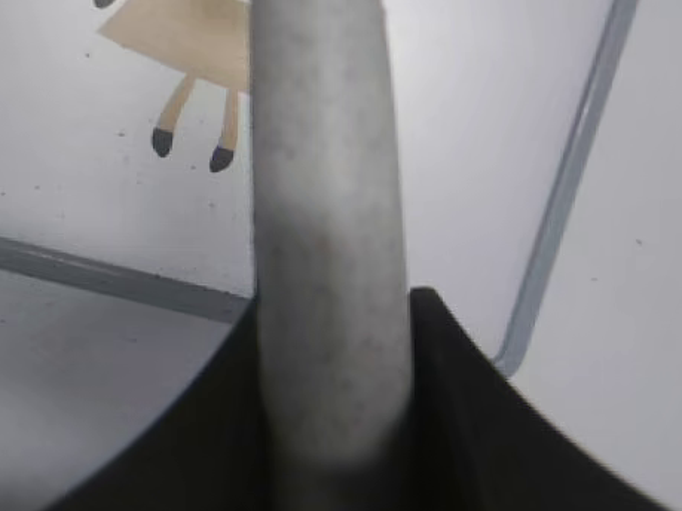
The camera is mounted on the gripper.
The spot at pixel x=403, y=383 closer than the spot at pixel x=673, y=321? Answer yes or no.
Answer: yes
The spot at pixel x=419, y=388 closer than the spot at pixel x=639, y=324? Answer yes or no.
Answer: yes
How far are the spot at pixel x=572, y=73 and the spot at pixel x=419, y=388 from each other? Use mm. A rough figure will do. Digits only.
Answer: 141
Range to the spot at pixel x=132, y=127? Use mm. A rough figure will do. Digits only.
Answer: 187
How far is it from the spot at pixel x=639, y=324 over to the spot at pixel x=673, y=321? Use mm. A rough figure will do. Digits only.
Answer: 12
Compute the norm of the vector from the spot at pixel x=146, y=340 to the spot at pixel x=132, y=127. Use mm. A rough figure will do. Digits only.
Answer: 59
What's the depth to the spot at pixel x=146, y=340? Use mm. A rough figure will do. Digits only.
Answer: 204
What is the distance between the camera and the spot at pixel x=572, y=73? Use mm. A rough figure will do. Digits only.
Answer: 206
